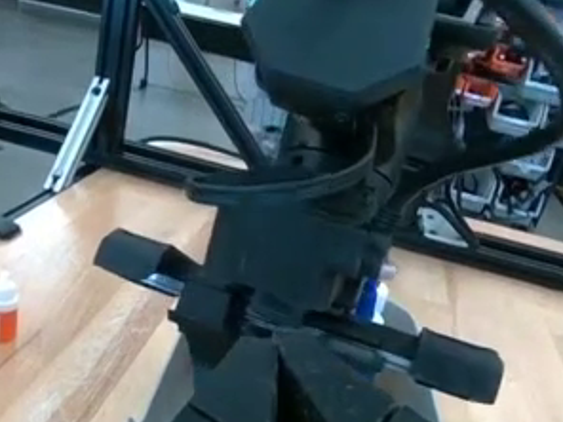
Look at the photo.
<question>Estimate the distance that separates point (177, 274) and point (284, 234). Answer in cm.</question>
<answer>My estimate is 7.0 centimetres.</answer>
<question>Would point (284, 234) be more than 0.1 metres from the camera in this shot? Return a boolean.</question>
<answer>True</answer>
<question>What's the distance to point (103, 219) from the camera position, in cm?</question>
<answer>Approximately 61.2 centimetres.</answer>
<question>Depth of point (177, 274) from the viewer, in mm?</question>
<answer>The camera is 279 millimetres from point (177, 274).</answer>
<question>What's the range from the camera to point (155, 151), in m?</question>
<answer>It's roughly 0.795 metres from the lens.</answer>
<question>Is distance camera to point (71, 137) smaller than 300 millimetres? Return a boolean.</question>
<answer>False</answer>
